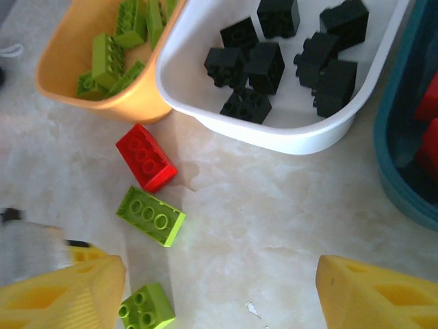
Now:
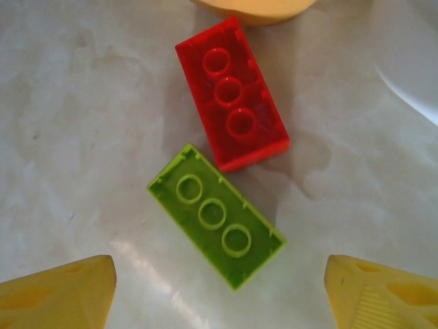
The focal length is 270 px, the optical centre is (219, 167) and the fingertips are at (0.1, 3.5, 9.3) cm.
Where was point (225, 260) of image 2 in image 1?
[159, 234]
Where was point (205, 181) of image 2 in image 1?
[142, 200]
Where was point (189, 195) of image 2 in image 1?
[136, 209]
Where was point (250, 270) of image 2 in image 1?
[169, 232]
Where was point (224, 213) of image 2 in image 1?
[153, 211]
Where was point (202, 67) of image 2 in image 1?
[128, 148]
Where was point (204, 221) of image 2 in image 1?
[145, 219]
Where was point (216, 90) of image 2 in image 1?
[136, 155]
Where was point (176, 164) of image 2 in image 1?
[128, 197]
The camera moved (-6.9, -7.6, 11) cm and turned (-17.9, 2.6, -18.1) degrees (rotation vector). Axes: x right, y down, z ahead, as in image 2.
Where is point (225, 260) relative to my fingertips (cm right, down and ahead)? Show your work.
In image 1: (159, 234)
Lens distortion: small
Without the rotation = (159, 234) rotated by (17.9, -2.6, 18.1) degrees = (143, 126)
Shift in y = 126 - 260 = -134 px
Pixels from centre = 126 - 167 = -41 px
Depth = (focal length * move down - pixels from centre * move ahead) / shift = (270 * (-7.6) - (-41) * 11) / (-134) = (-2052 - (-451)) / (-134) = -1601 / (-134) = 11.9 cm
Right of the camera = (x - centre x) * depth / focal length = (225 - 219) * 11.9 / 270 = 0.3 cm
Down from the camera = (y - centre y) * depth / focal length = (260 - 167) * 11.9 / 270 = 4.1 cm
From the fingertips = (right, down, depth) - fingertips = (0.3, 4.1, 11.9) - (0.1, 3.5, 9.3) = (0.2, 0.6, 2.6) cm
Between the fingers? no
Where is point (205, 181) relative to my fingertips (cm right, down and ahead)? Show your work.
In image 1: (142, 200)
Lens distortion: small
Without the rotation = (142, 200) rotated by (17.9, -2.6, 18.1) degrees = (133, 87)
Shift in y = 87 - 181 = -94 px
Pixels from centre = 87 - 167 = -80 px
Depth = (focal length * move down - pixels from centre * move ahead) / shift = (270 * (-7.6) - (-80) * 11) / (-94) = (-2052 - (-880)) / (-94) = -1172 / (-94) = 12.5 cm
Right of the camera = (x - centre x) * depth / focal length = (205 - 219) * 12.5 / 270 = -0.6 cm
Down from the camera = (y - centre y) * depth / focal length = (181 - 167) * 12.5 / 270 = 0.6 cm
From the fingertips = (right, down, depth) - fingertips = (-0.6, 0.6, 12.5) - (0.1, 3.5, 9.3) = (-0.7, -2.9, 3.2) cm
Between the fingers? no
